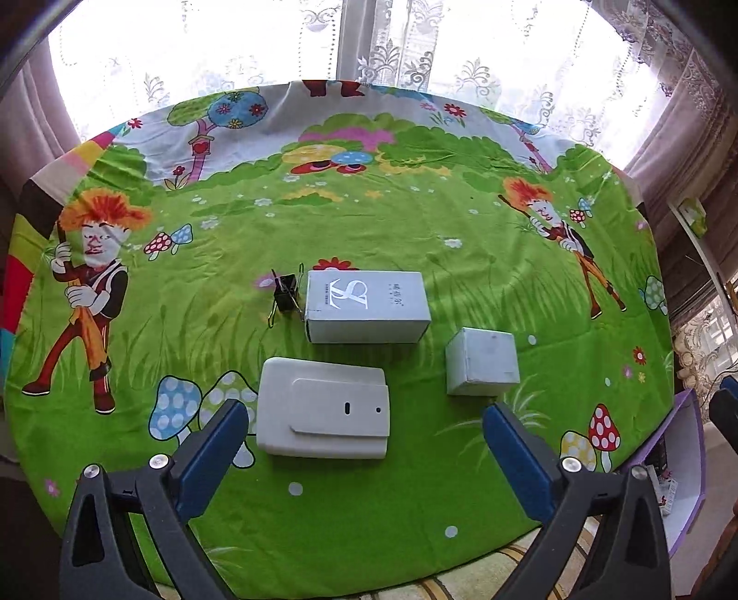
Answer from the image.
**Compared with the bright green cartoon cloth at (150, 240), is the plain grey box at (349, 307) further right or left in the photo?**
right

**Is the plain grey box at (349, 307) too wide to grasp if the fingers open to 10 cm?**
nope

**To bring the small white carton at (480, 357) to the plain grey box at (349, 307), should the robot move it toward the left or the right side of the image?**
left

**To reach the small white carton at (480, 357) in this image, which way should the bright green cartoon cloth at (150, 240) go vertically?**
down

